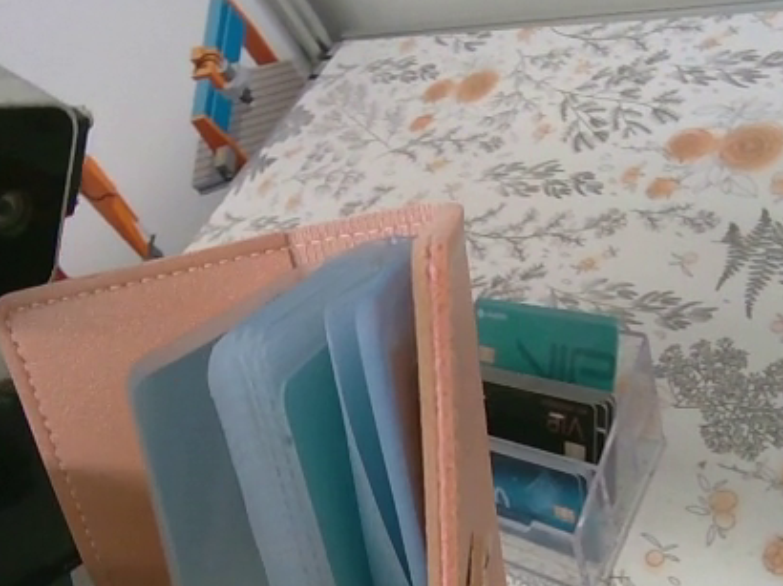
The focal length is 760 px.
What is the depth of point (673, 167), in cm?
48.8
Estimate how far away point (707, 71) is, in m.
0.519
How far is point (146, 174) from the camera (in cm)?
76.2
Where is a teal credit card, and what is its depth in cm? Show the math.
Position in the image: (549, 342)
Edge pixels: (541, 376), (550, 308)
Apparent size = sqrt((550 - 541)**2 + (376 - 308)**2) = 69 px
Actual size ~ 3.4 cm
Distance from the camera = focal length * actual size / apparent size = 760 * 3.4 / 69 = 37.4 cm
